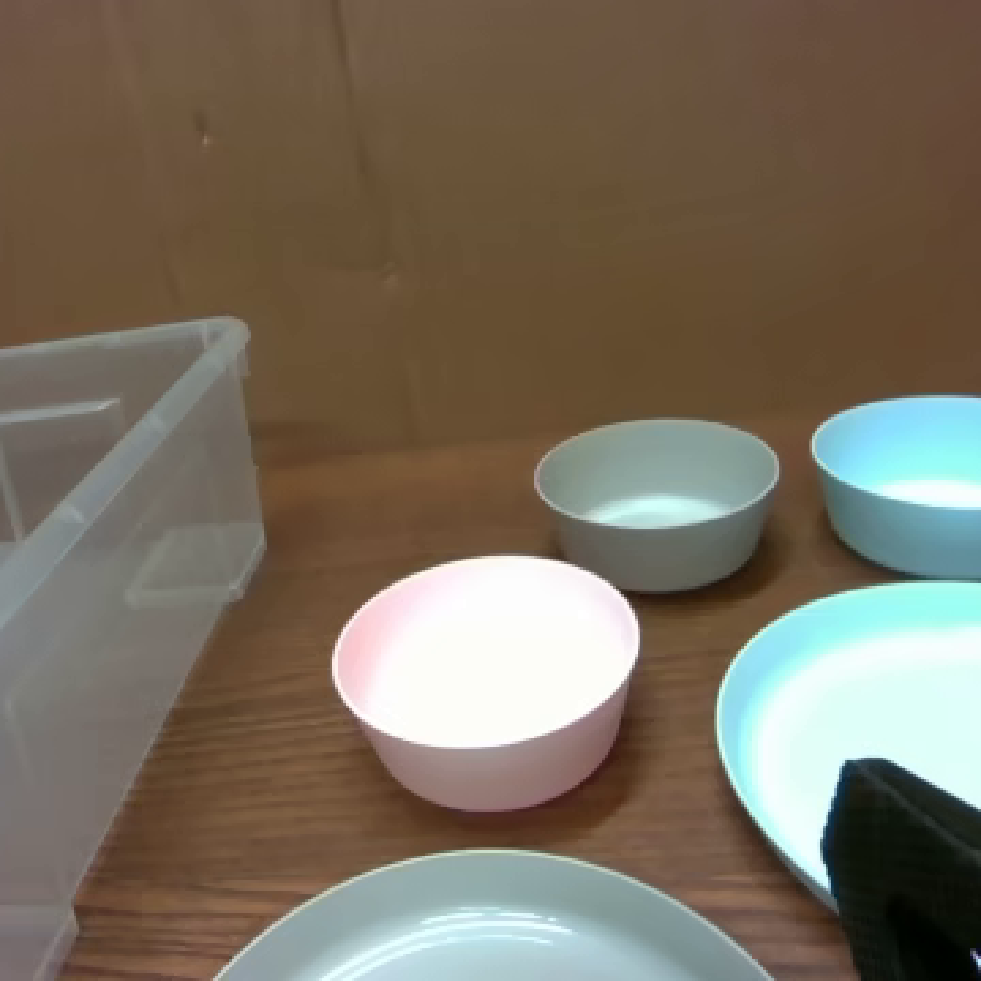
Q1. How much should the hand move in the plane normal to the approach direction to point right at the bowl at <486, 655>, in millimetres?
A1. right 39, then down 160

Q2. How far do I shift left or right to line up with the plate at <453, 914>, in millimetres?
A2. right 18

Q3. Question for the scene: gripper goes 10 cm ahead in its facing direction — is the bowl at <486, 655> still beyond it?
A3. Yes

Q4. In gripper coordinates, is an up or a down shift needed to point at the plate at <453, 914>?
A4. down

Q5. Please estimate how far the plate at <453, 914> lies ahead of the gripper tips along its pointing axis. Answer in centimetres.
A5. 13.1

